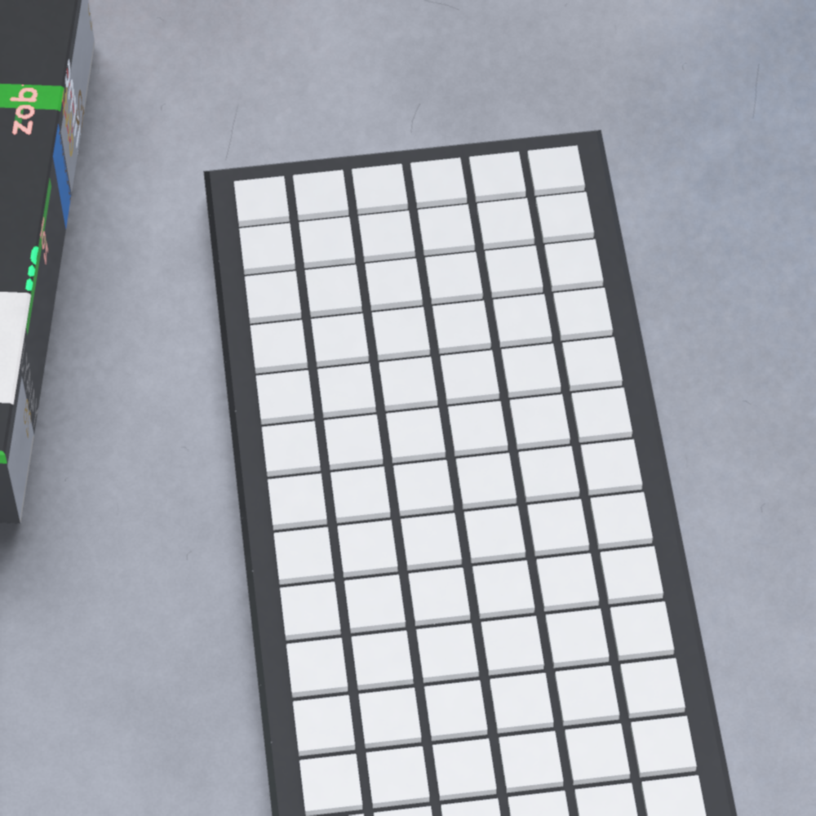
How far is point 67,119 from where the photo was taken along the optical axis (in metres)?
1.00

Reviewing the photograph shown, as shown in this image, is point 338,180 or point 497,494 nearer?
point 497,494

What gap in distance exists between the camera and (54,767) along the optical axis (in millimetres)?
902

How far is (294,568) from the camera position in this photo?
0.92 metres

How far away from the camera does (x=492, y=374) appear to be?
956 mm

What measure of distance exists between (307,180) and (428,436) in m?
0.10

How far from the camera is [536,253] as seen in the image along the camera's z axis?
98.1 cm

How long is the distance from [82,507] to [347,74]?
0.614 ft

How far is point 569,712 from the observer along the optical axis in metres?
0.89

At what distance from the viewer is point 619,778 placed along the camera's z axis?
2.891 feet

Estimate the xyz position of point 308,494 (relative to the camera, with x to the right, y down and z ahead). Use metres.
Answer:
(-0.030, 0.026, 0.933)

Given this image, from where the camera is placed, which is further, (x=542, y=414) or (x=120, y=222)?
(x=120, y=222)

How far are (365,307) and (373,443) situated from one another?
53 millimetres

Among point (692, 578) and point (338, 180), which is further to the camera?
point (338, 180)

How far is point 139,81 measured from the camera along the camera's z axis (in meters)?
1.04

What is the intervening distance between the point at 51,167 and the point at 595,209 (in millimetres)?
173

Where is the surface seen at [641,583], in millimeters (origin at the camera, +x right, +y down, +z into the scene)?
(69, 51, 914)
